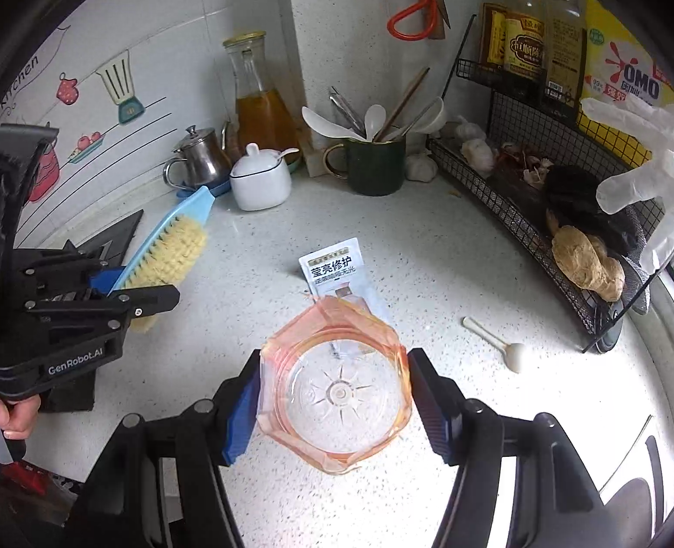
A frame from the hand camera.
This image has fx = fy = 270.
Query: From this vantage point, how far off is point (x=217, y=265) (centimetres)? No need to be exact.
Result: About 32 cm from the camera.
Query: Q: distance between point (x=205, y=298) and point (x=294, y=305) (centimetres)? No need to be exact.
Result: I get 11 cm.
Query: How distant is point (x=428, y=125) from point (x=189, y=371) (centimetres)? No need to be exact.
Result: The distance is about 40 cm.
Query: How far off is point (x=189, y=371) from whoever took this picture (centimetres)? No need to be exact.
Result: About 22 cm from the camera.
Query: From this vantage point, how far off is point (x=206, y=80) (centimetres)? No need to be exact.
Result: I'd say 37 cm.
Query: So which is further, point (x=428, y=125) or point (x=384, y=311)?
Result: Point (x=428, y=125) is deeper.
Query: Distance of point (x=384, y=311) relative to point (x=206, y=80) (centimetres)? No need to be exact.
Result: It's about 52 cm.
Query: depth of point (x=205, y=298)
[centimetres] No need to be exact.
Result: Roughly 28 cm from the viewpoint.
